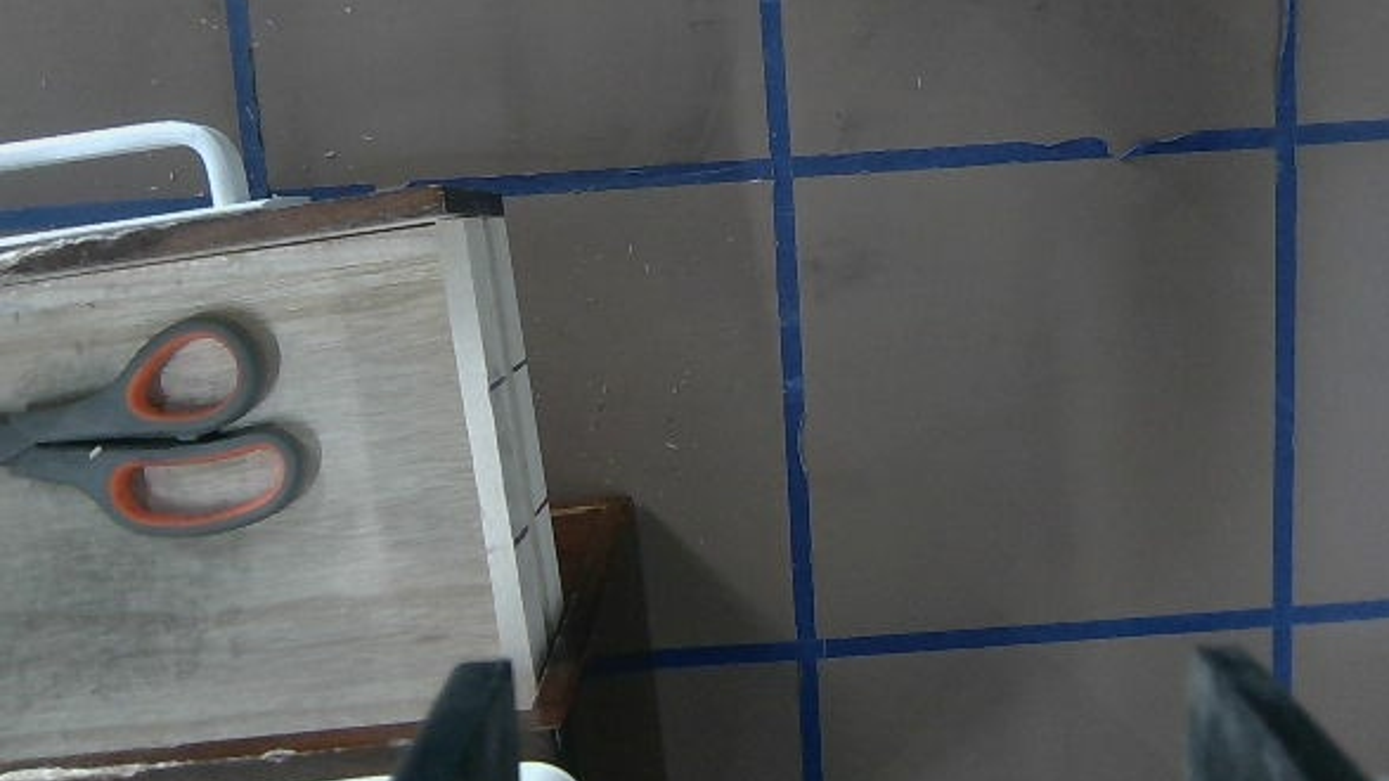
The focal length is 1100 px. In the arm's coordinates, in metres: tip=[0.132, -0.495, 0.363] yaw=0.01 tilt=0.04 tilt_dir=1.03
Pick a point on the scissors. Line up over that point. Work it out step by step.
Scissors: at (150, 455)
Spot straight below the gripper: (777, 352)
Error right in the image ≈ -0.228 m
Error up in the image ≈ -0.014 m
Image right, in the arm's axes = (cos(yaw), sin(yaw)) = (cos(0.01), sin(0.01)) = (1.000, 0.010)
Image up, in the arm's axes = (-sin(yaw), cos(yaw)) = (-0.010, 1.000)
Move = error right × image right + error up × image up = -0.228 × (1.000, 0.010) + (-0.014) × (-0.010, 1.000) = (-0.228, -0.016) m
Target = tip + move = (0.132, -0.495) + (-0.228, -0.016) = (-0.096, -0.511) m
Length of the move = √((-0.228)² + (-0.016)²) = 0.229 m
Lined up to begin with (within 0.02 m)? 0.229 ≥ 0.02, so no
